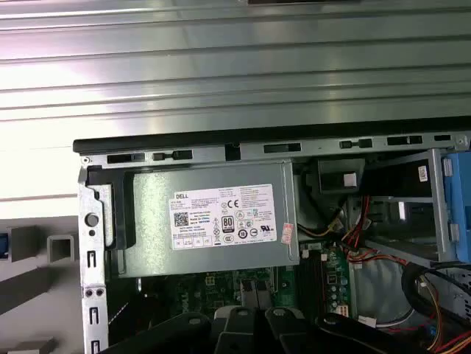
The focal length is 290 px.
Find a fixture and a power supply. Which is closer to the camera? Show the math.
Fixture: pixel (30, 285), depth: about 32.6 cm
Power supply: pixel (213, 214), depth: about 21.6 cm
Depths: 21.6 < 32.6
Closer: power supply
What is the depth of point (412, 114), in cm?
38.9
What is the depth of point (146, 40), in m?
0.38
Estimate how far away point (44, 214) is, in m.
0.37
